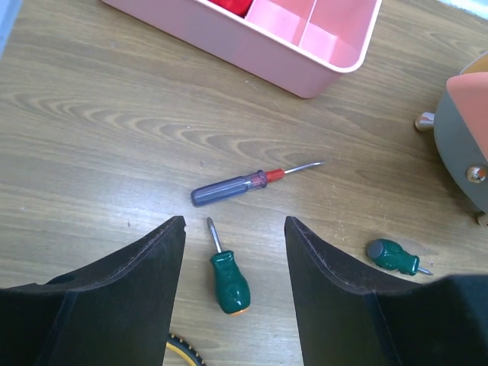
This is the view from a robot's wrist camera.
1. What lateral correction lines the TCP up with the pink tray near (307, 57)? No need to be exact. Spell it out.
seven centimetres right
2. sideways offset the green stubby screwdriver near (386, 255) vs gripper
No need to be exact. Spell it out.
sixteen centimetres right
3. How far ahead of the fingertips, along the gripper's axis, is the green stubby screwdriver near (386, 255)? No need to be exact. Spell it out.
seven centimetres
4. To grab the blue-handled screwdriver near (224, 190), do I steer left or right?
left
